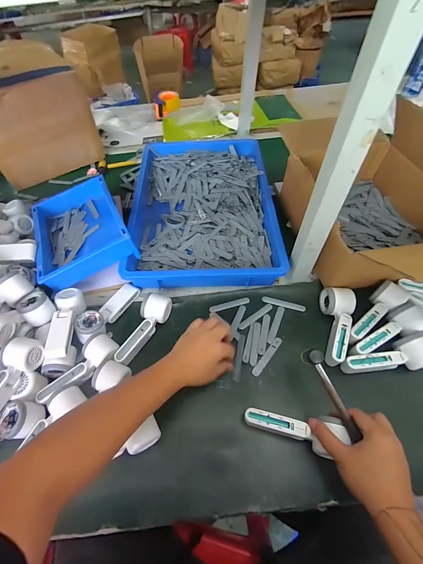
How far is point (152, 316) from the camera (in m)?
0.54
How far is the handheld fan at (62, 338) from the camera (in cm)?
57.0
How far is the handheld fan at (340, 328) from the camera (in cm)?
54.8
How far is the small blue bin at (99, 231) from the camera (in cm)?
67.4
